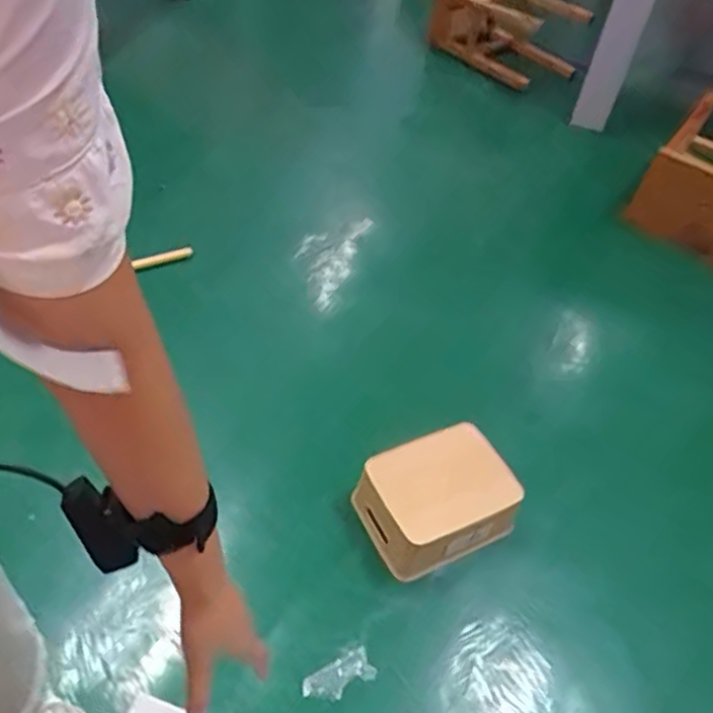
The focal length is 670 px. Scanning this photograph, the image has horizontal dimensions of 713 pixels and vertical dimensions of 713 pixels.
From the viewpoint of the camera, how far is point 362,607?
41.55 inches

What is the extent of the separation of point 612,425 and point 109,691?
1322mm

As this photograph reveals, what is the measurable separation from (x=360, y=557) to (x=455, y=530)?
7.20 inches

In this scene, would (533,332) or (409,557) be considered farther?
(533,332)

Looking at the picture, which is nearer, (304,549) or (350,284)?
(304,549)

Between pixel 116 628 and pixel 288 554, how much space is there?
28.0cm

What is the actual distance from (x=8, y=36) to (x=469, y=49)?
7.846 feet

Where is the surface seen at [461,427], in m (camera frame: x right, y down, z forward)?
(0.183, 0.125, 1.179)

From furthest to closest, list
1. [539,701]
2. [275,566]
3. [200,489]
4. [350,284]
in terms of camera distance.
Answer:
[350,284], [275,566], [539,701], [200,489]

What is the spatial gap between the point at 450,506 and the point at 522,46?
187.8cm

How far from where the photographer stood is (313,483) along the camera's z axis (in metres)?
1.493

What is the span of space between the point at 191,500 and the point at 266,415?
1.220m

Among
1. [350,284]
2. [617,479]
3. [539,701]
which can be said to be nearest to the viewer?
[539,701]

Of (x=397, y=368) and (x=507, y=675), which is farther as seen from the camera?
(x=397, y=368)

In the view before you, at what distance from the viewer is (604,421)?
1.763 metres

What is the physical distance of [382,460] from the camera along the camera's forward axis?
3.632ft

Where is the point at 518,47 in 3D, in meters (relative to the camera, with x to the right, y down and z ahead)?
(0.563, -1.078, 2.349)

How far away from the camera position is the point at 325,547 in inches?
44.85

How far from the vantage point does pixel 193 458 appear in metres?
0.450

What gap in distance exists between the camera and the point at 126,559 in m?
0.497

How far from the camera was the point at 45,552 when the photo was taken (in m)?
1.034

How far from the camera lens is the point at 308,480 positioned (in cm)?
150.9

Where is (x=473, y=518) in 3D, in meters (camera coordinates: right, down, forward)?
(0.185, 0.255, 1.065)
